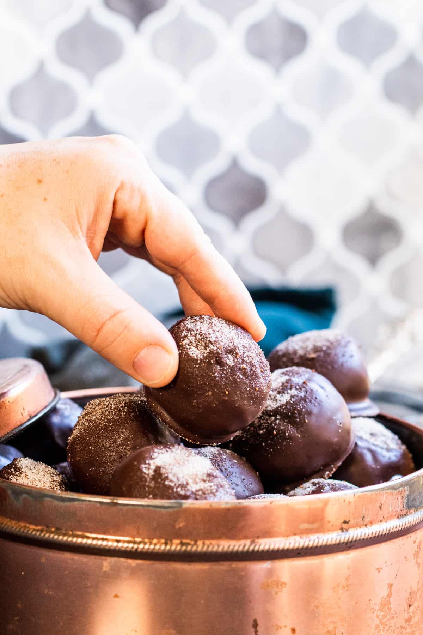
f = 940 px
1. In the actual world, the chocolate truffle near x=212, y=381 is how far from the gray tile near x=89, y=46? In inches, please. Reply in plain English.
My estimate is 20.4 in.
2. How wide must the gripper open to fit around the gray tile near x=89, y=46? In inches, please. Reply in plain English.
It's about 2.3 in across.
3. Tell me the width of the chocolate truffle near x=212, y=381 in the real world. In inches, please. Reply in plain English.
Probably around 1.7 in.
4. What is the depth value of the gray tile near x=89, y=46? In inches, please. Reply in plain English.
Around 30.7 in.
